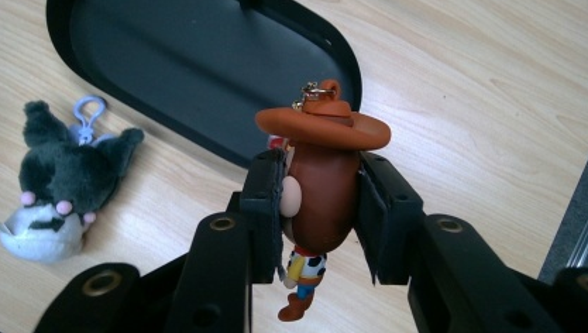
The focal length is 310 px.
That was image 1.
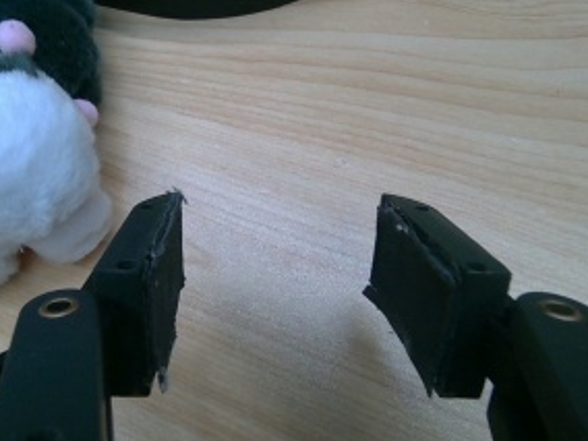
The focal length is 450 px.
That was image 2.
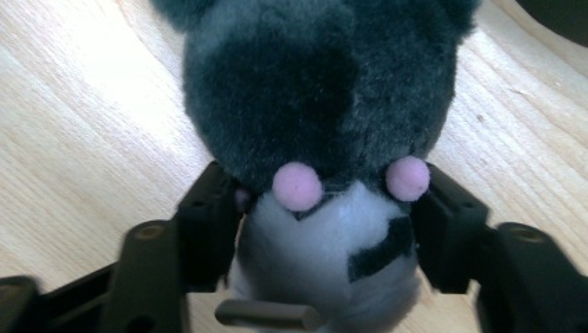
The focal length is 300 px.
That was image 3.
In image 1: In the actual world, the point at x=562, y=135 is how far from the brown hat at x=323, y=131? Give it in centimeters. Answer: 35 centimetres
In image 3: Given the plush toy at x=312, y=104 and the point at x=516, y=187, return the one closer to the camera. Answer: the plush toy at x=312, y=104
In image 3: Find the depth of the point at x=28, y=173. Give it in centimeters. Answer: 11 centimetres
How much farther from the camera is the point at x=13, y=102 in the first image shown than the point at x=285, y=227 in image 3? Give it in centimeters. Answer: 21 centimetres
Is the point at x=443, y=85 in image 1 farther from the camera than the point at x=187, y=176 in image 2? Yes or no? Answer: yes
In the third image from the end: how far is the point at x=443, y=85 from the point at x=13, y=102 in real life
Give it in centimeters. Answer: 42 centimetres
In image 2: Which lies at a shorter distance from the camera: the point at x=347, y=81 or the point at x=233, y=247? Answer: the point at x=233, y=247
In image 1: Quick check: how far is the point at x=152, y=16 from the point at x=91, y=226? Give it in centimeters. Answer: 21 centimetres
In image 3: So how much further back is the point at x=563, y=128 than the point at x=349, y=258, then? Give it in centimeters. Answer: 4 centimetres
